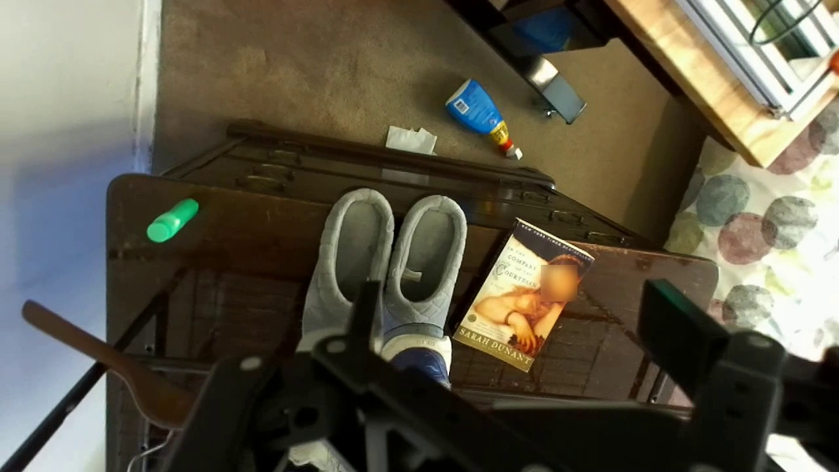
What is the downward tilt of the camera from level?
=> 68 degrees
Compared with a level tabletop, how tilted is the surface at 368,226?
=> 1 degree
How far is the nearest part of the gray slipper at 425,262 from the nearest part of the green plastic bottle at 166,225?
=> 25.0cm
